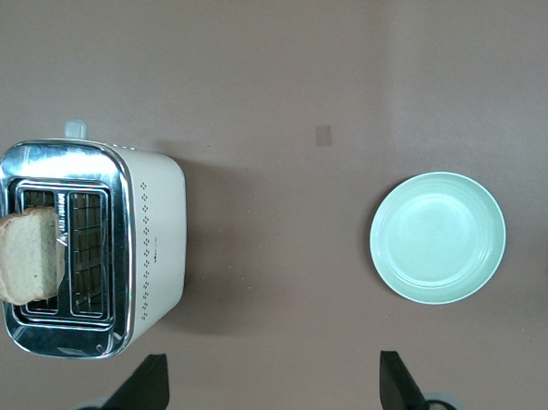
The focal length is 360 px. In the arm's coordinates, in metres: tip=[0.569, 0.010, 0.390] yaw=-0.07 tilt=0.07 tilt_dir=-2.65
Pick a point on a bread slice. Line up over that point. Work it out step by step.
Bread slice: at (31, 260)
Going straight down, the gripper lands at: (308, 232)
Gap right in the picture ≈ -0.291 m
Gap up in the picture ≈ 0.003 m
Picture right, in the arm's axes = (cos(yaw), sin(yaw)) = (cos(-0.07), sin(-0.07)) = (0.998, -0.070)
Picture up, in the arm's axes = (-sin(yaw), cos(yaw)) = (0.070, 0.998)
Move = gap right × picture right + gap up × picture up = -0.291 × (0.998, -0.070) + 0.003 × (0.070, 0.998) = (-0.290, 0.023) m
New position = tip + move = (0.569, 0.010) + (-0.290, 0.023) = (0.279, 0.033) m
Distance to move = √((-0.290)² + 0.023²) = 0.291 m
Lined up already (within 0.02 m)? 0.291 ≥ 0.02, so no
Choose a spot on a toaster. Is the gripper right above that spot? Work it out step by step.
Toaster: at (115, 196)
Going straight down, the gripper lands at: (308, 232)
Gap right in the picture ≈ -0.197 m
Gap up in the picture ≈ 0.070 m
Picture right, in the arm's axes = (cos(yaw), sin(yaw)) = (cos(-0.07), sin(-0.07)) = (0.998, -0.070)
Picture up, in the arm's axes = (-sin(yaw), cos(yaw)) = (0.070, 0.998)
Move = gap right × picture right + gap up × picture up = -0.197 × (0.998, -0.070) + 0.070 × (0.070, 0.998) = (-0.192, 0.084) m
New position = tip + move = (0.569, 0.010) + (-0.192, 0.084) = (0.377, 0.094) m
Distance to move = √((-0.192)² + 0.084²) = 0.210 m
Lined up (within 0.02 m)? 0.210 ≥ 0.02, so no
